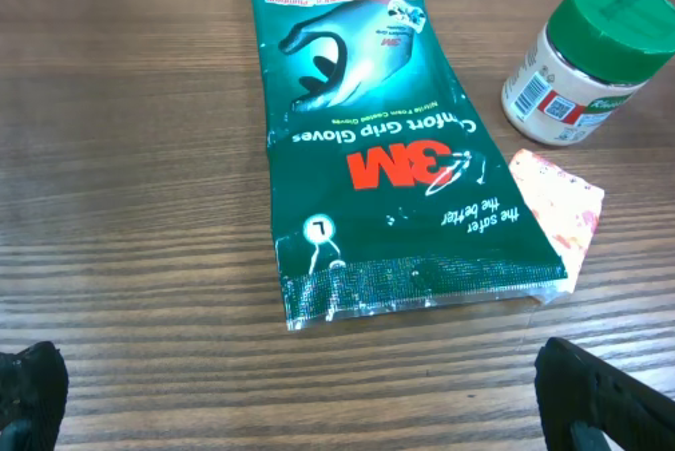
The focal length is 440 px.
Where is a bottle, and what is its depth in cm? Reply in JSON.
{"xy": [614, 31], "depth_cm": 23.1}
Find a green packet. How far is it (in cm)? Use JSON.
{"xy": [407, 232], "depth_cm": 22.0}
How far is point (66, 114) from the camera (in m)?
0.266
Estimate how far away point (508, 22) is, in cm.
35.6
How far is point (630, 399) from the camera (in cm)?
6.9
